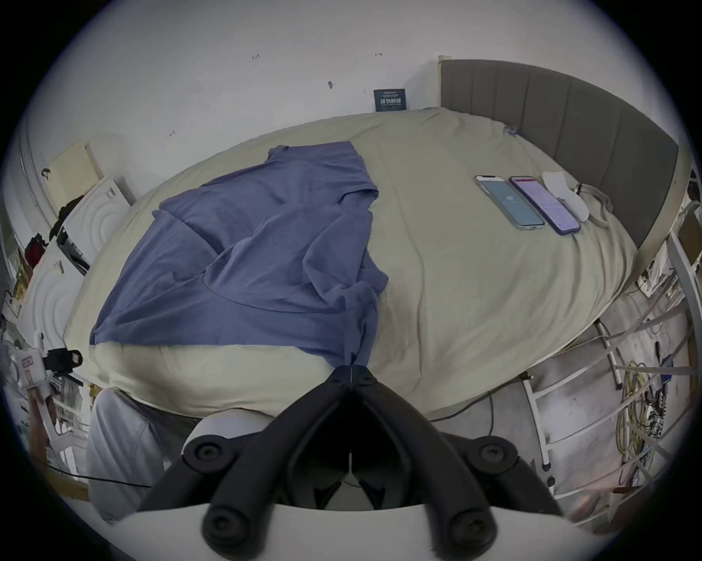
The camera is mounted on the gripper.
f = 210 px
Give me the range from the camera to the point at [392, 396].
Approximately 76 mm
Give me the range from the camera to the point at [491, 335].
Approximately 165 mm
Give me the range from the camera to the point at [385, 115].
Approximately 675 mm
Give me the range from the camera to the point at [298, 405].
Approximately 71 mm
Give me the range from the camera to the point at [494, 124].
Approximately 448 mm
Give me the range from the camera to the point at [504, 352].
Approximately 156 mm
